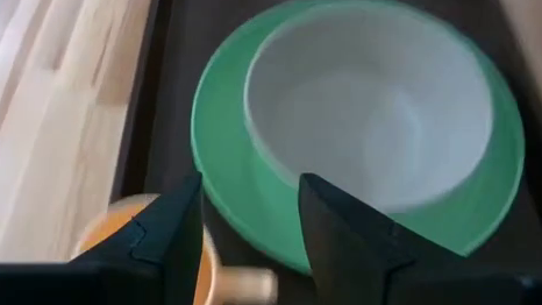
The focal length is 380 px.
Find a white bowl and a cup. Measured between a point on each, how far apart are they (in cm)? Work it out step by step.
White bowl: at (368, 96), depth: about 33.6 cm
Cup: at (236, 286), depth: about 21.3 cm
Offset in the image plane: about 17.0 cm
Depth offset = 33.6 - 21.3 = 12.3 cm
Total distance = sqrt(offset in the image plane^2 + depth offset^2) = sqrt(17.0^2 + 12.3^2) = 21.0 cm
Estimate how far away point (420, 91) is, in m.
0.31
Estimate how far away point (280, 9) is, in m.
0.36
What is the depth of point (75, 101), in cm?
38.9
